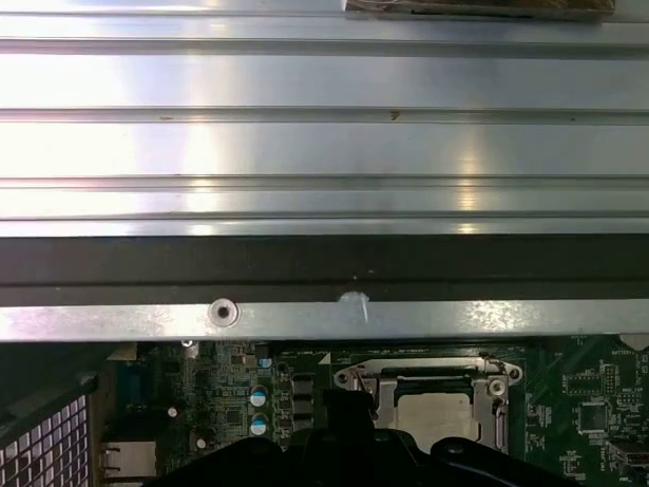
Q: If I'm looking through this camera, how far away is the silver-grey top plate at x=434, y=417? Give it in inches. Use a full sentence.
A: The camera is separated from the silver-grey top plate at x=434, y=417 by 8.7 inches.
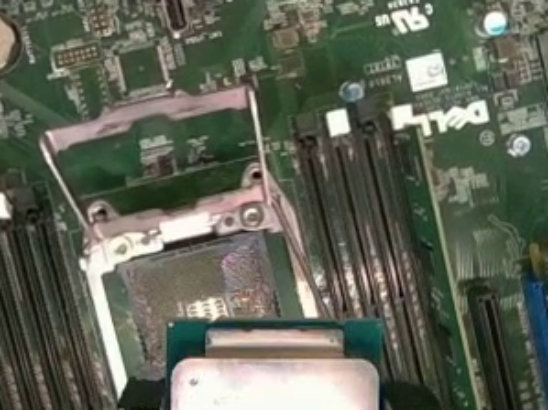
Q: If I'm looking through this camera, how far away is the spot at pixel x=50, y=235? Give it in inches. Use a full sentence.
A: The camera is separated from the spot at pixel x=50, y=235 by 9.9 inches.
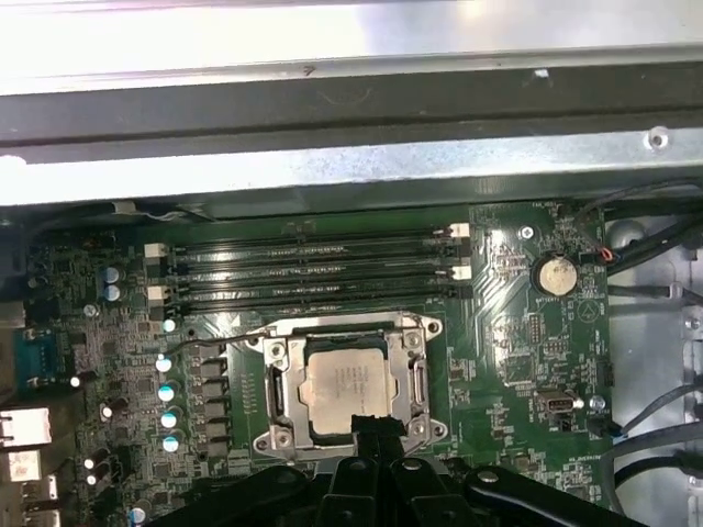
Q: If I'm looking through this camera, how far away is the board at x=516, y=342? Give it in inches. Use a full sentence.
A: The camera is separated from the board at x=516, y=342 by 9.2 inches.
